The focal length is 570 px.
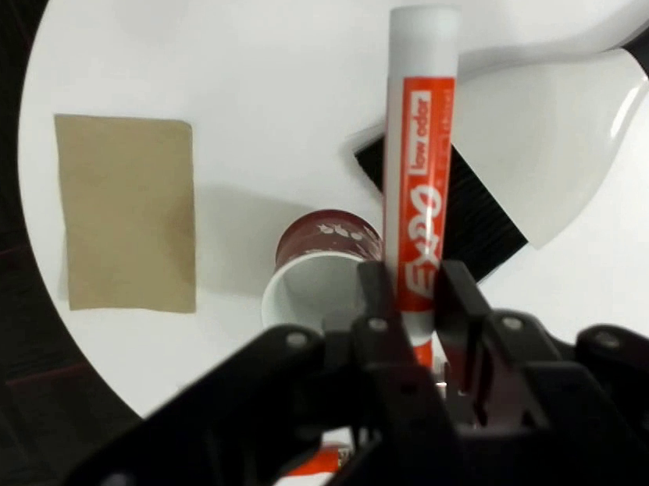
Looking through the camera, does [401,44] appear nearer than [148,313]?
Yes

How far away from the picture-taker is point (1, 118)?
3.738ft

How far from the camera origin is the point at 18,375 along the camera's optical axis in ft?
4.552

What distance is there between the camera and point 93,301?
0.498 metres

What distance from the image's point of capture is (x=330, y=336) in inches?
5.19

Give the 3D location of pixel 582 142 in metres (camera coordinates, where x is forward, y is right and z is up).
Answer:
(0.408, 0.180, 0.071)

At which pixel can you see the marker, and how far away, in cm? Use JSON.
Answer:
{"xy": [423, 165], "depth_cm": 15.0}

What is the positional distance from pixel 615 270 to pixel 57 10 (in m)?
0.472

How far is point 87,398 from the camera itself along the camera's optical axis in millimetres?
1414

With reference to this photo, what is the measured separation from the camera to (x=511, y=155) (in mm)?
414

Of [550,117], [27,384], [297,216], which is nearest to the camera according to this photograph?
[550,117]

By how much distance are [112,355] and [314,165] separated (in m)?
0.263

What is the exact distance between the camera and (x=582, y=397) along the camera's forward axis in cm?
9.7

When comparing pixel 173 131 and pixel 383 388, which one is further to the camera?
pixel 173 131

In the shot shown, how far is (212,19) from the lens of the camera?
409mm

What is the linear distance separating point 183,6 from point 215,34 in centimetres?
2.9

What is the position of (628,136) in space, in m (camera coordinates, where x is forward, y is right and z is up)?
(0.434, 0.225, 0.079)

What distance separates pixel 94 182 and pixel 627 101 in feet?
1.311
